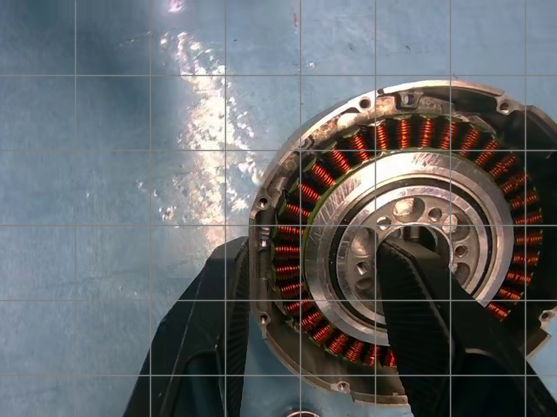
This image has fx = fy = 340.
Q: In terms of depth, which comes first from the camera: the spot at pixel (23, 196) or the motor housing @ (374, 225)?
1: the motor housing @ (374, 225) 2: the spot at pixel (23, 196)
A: 1
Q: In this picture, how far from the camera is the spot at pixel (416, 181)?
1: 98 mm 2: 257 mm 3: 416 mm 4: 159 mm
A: 1
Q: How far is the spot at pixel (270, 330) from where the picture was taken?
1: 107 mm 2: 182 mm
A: 1
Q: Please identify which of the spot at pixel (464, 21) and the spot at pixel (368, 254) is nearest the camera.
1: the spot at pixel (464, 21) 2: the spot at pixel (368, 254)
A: 2
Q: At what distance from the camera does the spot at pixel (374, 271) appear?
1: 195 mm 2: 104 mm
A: 2
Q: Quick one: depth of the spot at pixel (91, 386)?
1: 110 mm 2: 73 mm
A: 1
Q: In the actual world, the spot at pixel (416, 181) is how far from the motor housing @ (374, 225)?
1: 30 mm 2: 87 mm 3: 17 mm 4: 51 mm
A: 3
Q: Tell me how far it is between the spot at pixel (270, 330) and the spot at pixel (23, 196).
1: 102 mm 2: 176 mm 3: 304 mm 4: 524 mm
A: 1
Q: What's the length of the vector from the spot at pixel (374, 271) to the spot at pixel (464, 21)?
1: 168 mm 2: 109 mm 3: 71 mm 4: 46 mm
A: 1
